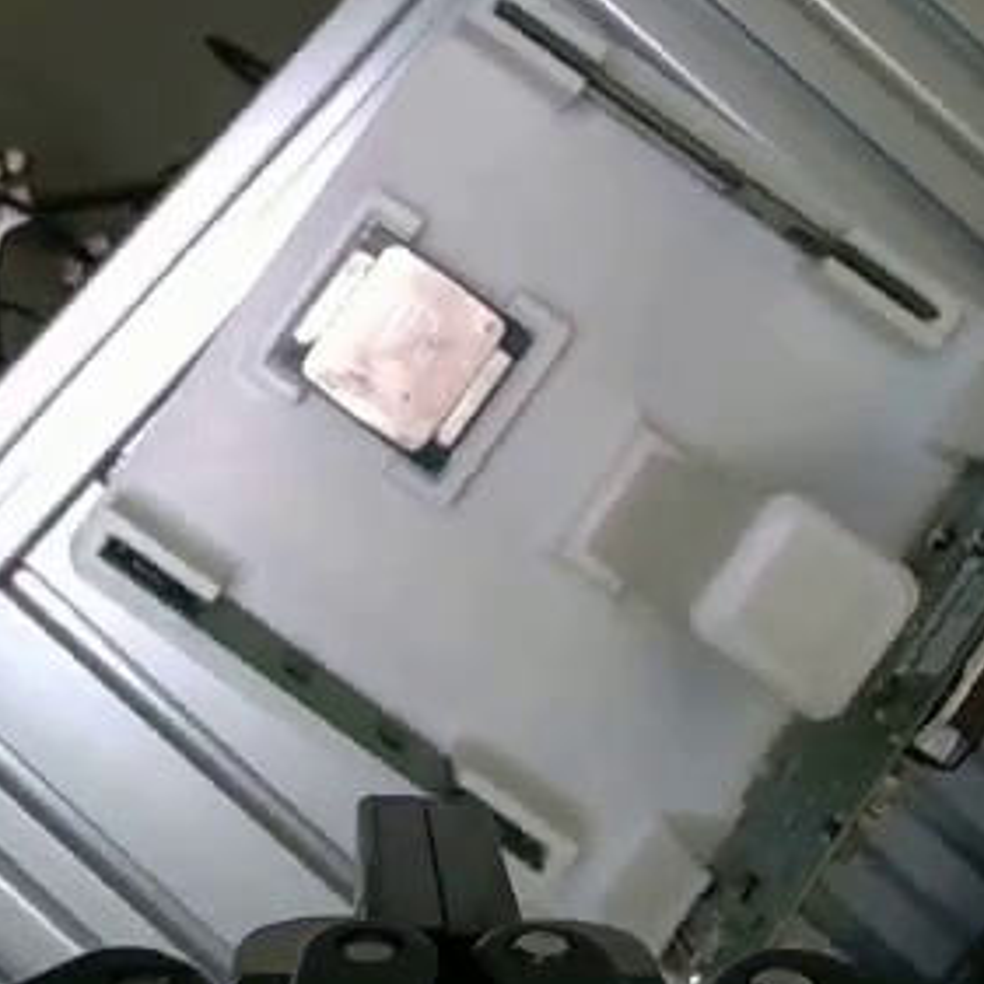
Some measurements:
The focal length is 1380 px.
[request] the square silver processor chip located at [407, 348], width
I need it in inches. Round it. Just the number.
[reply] 2
